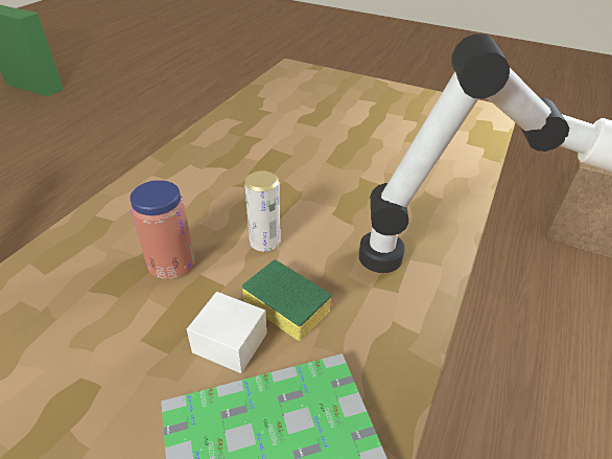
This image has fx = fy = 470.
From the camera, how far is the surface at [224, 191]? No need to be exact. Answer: 0.92 metres or so.
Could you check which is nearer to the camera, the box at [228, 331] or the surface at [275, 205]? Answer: The box at [228, 331] is nearer the lens.
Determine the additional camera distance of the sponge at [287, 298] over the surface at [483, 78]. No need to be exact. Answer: My estimate is 0.12 metres.
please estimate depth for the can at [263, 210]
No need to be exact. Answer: 0.73 metres, roughly.
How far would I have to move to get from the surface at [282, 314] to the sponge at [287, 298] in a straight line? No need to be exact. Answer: Around 0.03 metres, point to point.
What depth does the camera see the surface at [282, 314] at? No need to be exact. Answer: Close to 0.65 metres.
